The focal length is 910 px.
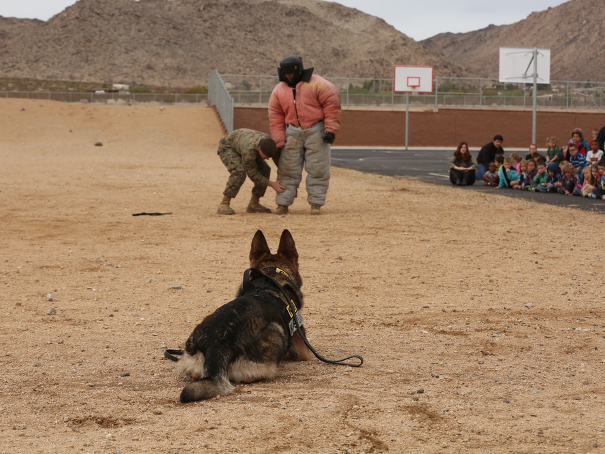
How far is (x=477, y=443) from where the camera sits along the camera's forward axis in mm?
4192

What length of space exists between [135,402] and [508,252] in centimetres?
645

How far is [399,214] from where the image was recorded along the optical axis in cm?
1409

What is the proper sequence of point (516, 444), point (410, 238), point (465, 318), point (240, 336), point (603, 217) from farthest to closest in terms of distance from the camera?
point (603, 217) > point (410, 238) > point (465, 318) > point (240, 336) > point (516, 444)

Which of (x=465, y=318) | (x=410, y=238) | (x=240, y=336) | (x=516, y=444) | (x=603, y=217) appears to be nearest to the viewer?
(x=516, y=444)

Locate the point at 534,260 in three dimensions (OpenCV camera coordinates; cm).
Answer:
(250, 36, 985)

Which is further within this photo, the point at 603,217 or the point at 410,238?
the point at 603,217

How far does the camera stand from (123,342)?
6.26m

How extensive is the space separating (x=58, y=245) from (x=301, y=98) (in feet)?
14.3

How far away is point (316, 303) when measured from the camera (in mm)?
7678

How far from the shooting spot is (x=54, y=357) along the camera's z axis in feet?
19.0

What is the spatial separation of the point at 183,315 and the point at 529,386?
9.84 ft

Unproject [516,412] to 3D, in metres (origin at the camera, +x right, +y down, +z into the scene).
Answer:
(1.09, 0.94, 4.65)

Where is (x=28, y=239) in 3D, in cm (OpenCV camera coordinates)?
(-338, 16, 1118)

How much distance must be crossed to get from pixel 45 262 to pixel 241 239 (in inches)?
105

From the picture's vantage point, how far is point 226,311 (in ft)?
16.7

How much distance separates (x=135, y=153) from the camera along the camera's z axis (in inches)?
1266

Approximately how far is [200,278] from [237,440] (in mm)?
4680

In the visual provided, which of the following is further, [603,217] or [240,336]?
[603,217]

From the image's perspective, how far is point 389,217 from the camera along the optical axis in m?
13.7

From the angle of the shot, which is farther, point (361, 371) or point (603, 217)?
point (603, 217)

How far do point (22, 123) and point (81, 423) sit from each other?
40.1m

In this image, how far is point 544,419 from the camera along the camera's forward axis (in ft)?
14.9
